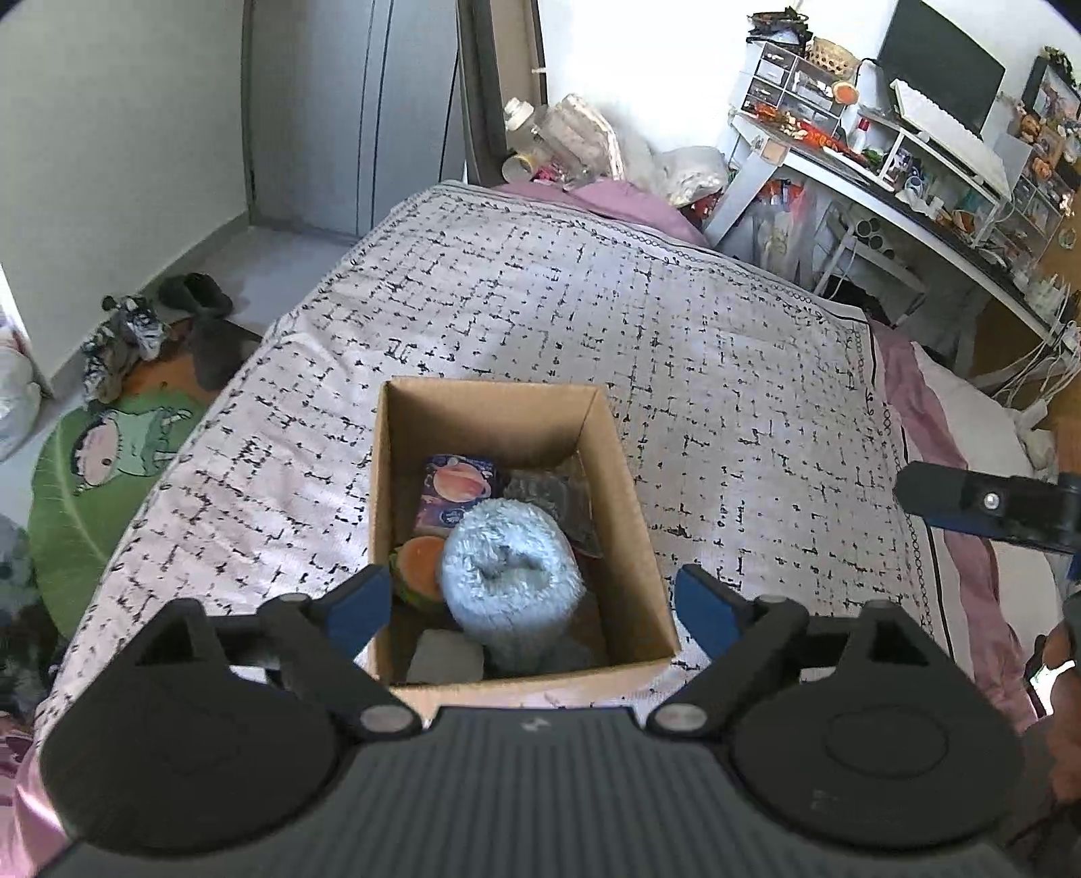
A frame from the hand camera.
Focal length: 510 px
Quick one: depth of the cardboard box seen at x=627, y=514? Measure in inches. 12.0
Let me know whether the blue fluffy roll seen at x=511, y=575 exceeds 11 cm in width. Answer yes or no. no
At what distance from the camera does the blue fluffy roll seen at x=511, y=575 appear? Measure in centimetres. 27.0
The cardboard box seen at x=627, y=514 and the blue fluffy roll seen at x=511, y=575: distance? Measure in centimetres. 8.3
